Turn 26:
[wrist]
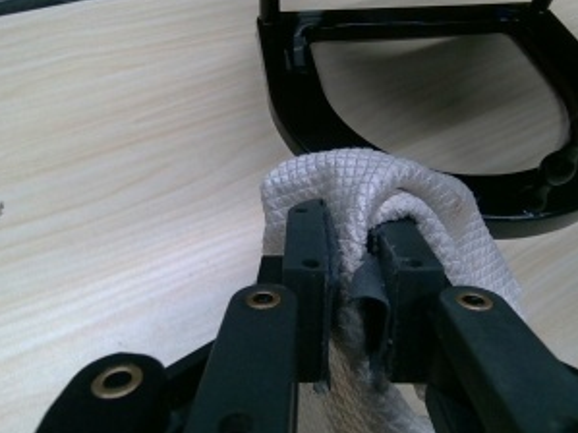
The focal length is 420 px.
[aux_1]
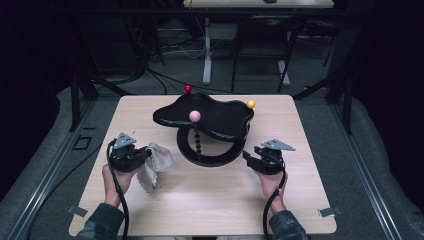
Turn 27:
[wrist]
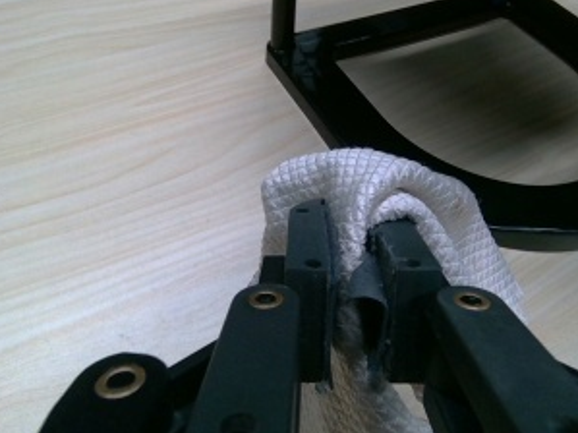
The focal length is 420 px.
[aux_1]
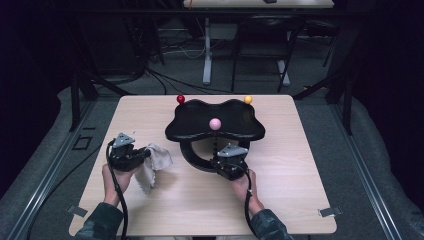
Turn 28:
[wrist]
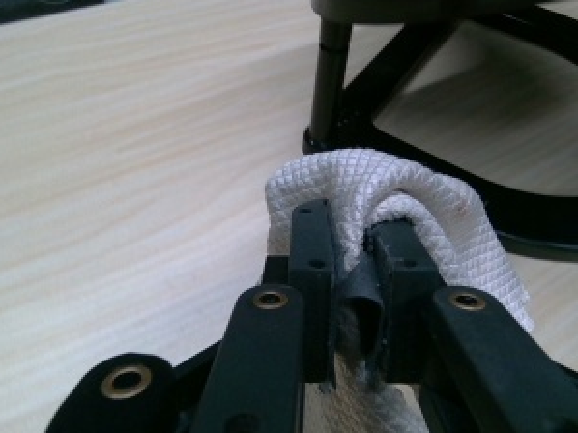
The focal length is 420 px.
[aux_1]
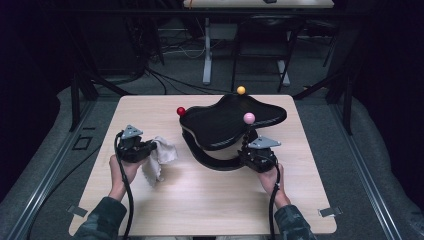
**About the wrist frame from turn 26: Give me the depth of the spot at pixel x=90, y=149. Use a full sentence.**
The camera is separated from the spot at pixel x=90, y=149 by 10.8 in.

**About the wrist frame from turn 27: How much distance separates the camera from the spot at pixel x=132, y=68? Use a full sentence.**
Along the camera's viewing axis, the spot at pixel x=132, y=68 is 11.8 in out.

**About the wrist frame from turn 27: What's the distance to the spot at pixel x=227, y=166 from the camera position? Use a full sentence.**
The camera sees the spot at pixel x=227, y=166 at a depth of 9.9 in.

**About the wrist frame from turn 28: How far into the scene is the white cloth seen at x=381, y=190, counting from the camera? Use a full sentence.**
Looking through the camera, the white cloth seen at x=381, y=190 is about 4.1 in away.

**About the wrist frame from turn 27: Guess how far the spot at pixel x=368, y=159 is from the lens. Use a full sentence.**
The range from the camera to the spot at pixel x=368, y=159 is 4.5 in.

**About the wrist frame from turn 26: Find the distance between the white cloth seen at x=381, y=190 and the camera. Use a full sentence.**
The distance between the lens and the white cloth seen at x=381, y=190 is 4.2 in.

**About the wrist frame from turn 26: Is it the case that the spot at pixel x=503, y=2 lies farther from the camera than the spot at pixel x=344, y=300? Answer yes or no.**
yes

